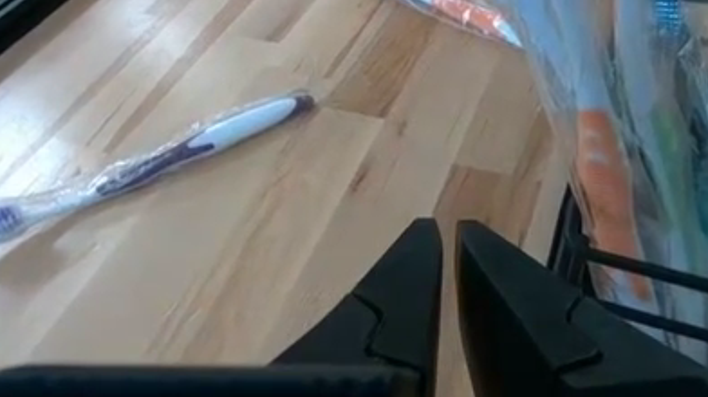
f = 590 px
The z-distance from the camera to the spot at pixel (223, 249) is twenty-eight centimetres.
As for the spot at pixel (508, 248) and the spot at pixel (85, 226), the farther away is the spot at pixel (85, 226).
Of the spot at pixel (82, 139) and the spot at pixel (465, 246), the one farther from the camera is the spot at pixel (82, 139).
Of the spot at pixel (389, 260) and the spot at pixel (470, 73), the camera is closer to the spot at pixel (389, 260).
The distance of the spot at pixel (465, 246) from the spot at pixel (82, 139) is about thirty centimetres.
